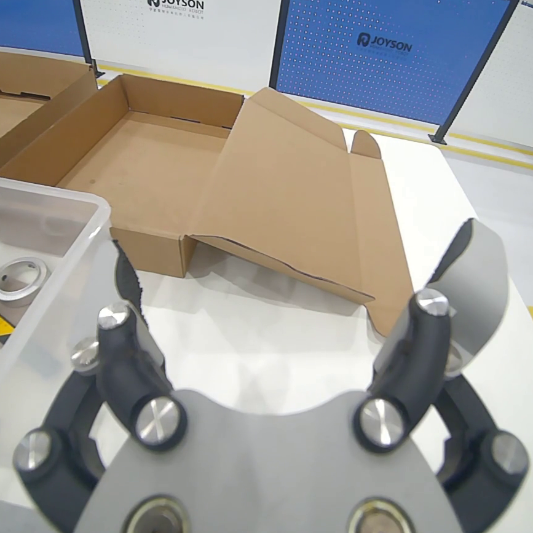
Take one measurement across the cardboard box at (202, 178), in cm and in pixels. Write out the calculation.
True size ~ 48.0 cm
Endpoints: (40, 135), (398, 230)
Apparent size = sqrt((398 - 40)**2 + (230 - 135)**2) = 370 px
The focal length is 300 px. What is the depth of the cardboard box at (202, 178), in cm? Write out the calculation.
Distance = focal length * true size / apparent size = 300 * 48.0 / 370 = 38.9 cm
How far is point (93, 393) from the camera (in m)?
0.076
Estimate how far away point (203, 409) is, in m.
0.061
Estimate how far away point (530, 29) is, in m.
1.863
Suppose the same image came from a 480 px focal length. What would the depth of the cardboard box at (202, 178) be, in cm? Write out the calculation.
Distance = focal length * true size / apparent size = 480 * 48.0 / 370 = 62.3 cm
